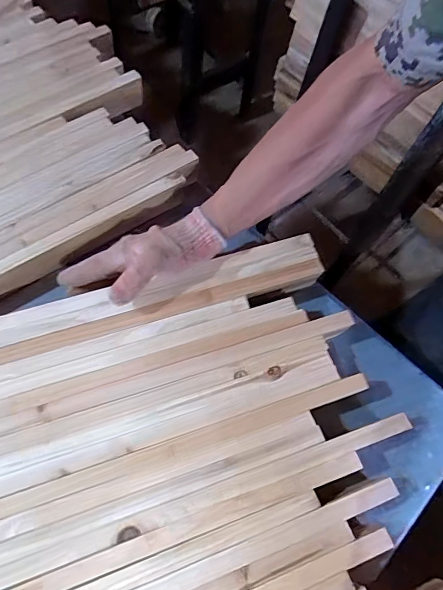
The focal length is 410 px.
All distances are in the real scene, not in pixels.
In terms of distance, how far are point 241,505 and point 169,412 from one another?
114mm

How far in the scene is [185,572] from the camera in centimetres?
36.4

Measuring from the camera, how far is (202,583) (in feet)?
1.188

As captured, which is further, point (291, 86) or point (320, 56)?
point (291, 86)

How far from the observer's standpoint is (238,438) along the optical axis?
42.3cm

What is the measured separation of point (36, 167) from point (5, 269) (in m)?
0.152

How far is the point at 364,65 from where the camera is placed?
383mm

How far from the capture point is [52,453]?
0.390 meters

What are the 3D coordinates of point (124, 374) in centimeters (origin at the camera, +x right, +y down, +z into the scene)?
(-10.4, 8.6, 43.3)

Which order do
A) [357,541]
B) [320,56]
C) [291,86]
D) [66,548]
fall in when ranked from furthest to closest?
[291,86], [320,56], [357,541], [66,548]

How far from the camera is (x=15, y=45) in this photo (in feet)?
2.011

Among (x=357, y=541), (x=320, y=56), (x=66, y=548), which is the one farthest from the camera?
(x=320, y=56)

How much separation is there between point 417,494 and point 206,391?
26.6 centimetres

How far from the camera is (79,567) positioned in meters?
0.352

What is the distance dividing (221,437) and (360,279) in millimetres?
1081

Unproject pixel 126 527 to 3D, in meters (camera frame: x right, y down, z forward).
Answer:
(-0.090, 0.219, 0.373)

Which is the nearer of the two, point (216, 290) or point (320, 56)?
point (216, 290)

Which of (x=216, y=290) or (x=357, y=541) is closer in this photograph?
(x=357, y=541)

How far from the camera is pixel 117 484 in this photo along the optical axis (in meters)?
0.388

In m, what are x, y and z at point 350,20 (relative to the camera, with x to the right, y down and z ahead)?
(0.222, -0.480, 0.766)

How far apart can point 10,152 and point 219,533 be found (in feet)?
1.716

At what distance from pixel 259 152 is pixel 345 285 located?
1.019 meters

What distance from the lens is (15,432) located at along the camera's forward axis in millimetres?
393
